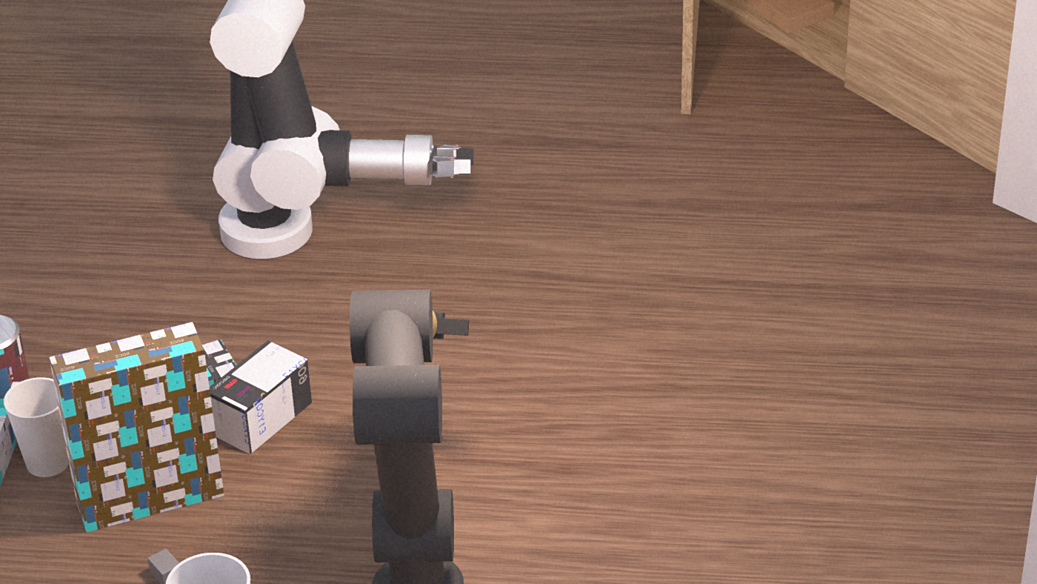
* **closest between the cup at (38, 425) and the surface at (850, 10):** the cup at (38, 425)
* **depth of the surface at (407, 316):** 2.65 m
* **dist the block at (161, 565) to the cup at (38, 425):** 0.25 m
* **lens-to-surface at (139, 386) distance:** 2.79 m
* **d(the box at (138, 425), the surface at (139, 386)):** 0.06 m
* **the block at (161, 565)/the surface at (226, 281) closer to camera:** the block at (161, 565)
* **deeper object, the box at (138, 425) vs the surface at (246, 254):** the surface at (246, 254)
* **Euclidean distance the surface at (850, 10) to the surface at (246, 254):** 0.96 m
